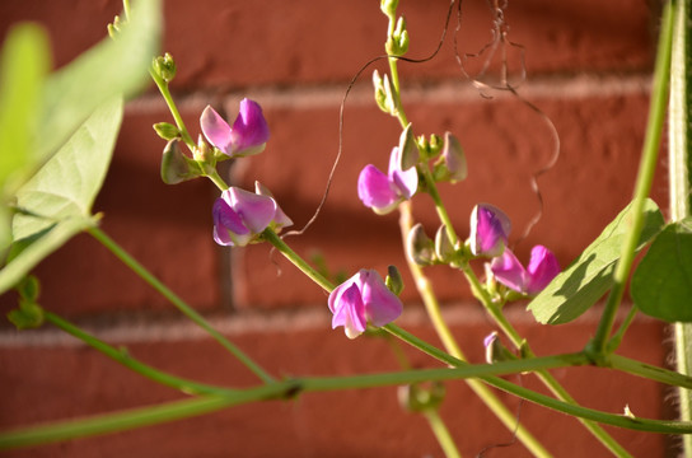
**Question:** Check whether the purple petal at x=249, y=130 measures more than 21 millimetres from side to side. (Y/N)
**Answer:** N

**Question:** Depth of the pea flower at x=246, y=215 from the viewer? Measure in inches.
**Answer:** 13 inches

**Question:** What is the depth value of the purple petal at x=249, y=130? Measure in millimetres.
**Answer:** 352 millimetres

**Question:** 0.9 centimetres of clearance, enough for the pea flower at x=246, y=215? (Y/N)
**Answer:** N

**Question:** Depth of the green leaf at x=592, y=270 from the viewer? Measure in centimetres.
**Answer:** 35 centimetres

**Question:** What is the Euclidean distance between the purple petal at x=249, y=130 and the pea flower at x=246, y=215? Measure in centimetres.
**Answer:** 3 centimetres

